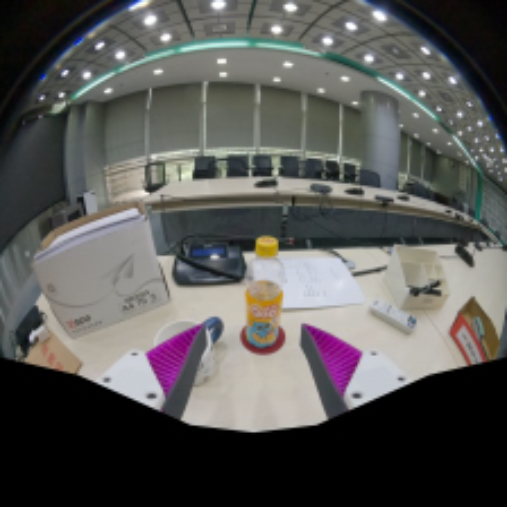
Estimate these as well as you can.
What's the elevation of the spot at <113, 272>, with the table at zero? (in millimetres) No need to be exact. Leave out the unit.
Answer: 137
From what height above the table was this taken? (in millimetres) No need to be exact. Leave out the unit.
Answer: 332
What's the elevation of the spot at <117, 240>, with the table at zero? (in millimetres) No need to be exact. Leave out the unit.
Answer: 198
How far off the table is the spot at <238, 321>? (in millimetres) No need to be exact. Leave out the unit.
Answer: 0
